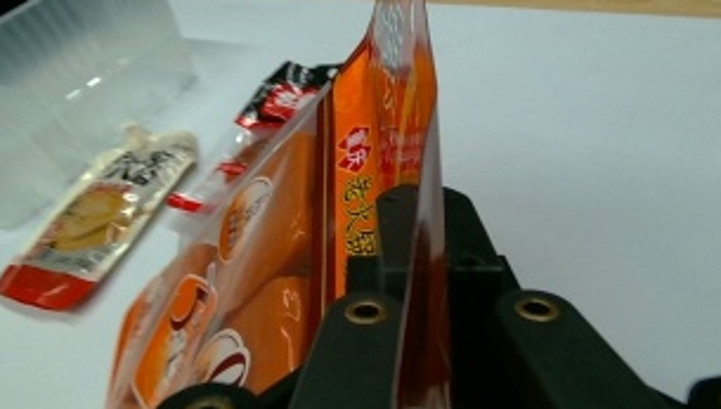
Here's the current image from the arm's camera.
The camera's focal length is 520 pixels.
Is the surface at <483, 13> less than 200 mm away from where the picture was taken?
Nope
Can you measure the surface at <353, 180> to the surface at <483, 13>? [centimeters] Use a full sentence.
Measured point to point, the surface at <353, 180> and the surface at <483, 13> are 35 cm apart.
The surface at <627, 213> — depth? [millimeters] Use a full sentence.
The distance between the lens and the surface at <627, 213> is 254 mm.
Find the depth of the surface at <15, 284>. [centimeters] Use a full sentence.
Measured from the camera, the surface at <15, 284> is 33 cm away.
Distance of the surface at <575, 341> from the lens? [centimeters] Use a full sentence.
Along the camera's viewing axis, the surface at <575, 341> is 6 cm out.
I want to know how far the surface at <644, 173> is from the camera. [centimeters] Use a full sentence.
From where the picture was taken, the surface at <644, 173> is about 27 cm away.
